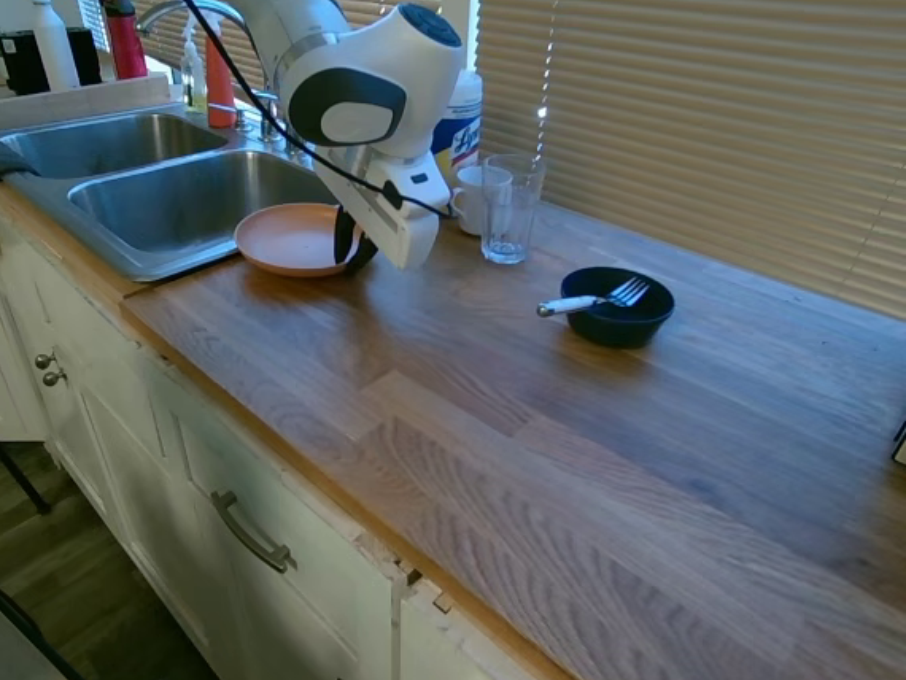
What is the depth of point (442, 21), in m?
0.57
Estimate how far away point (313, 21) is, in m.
0.56
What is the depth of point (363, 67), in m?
0.54
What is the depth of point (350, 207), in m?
0.74
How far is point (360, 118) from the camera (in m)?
0.56
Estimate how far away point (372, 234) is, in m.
0.72
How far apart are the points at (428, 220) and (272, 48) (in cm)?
22.6
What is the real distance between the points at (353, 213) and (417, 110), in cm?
17.7
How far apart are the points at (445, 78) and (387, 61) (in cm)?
6.1
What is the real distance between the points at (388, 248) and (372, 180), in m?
0.09
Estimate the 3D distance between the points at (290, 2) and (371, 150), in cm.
15.3
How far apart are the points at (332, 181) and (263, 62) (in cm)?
18.0
